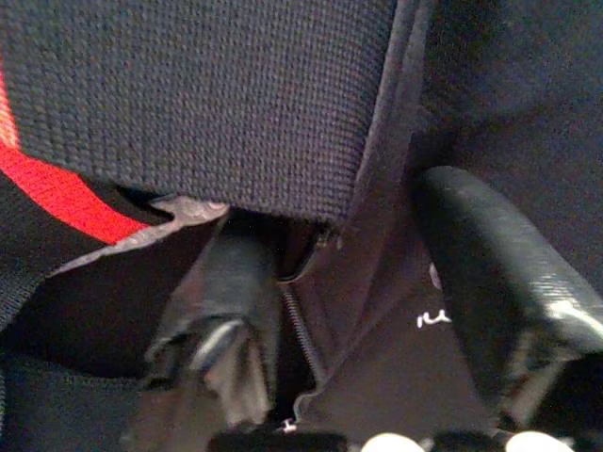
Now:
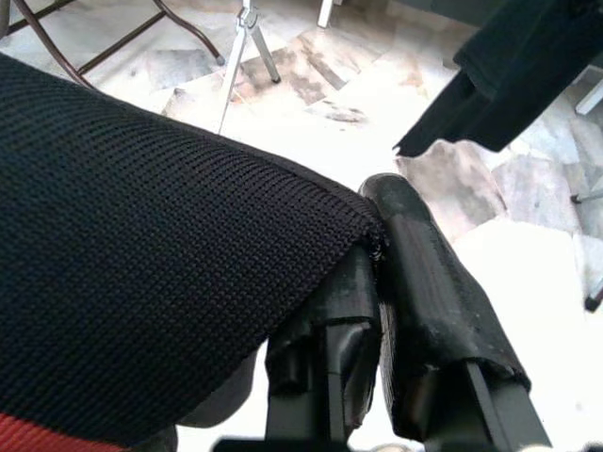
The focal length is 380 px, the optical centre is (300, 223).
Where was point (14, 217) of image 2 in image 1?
out of view
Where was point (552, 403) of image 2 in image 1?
out of view
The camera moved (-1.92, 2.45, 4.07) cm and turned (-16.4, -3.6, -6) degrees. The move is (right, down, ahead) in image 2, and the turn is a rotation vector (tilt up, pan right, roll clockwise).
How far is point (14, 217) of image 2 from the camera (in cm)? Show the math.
In image 1: out of view, so can't triangulate
Depth by eye ≈ 5.5 cm
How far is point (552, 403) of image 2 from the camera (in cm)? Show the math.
In image 1: out of view, so can't triangulate
Depth by eye ≈ 76.4 cm
